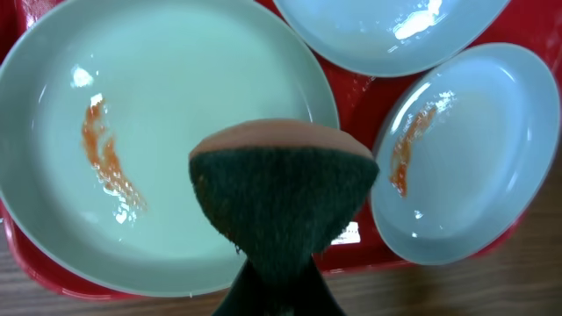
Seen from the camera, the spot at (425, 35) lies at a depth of 0.194 m.
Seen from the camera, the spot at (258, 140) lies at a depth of 0.072 m.
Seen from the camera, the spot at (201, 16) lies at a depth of 0.151 m.
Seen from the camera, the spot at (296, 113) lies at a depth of 0.187 m.
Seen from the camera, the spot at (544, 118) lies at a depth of 0.237 m.
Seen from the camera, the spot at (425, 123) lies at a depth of 0.221 m.
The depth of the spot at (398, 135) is 0.217 m.
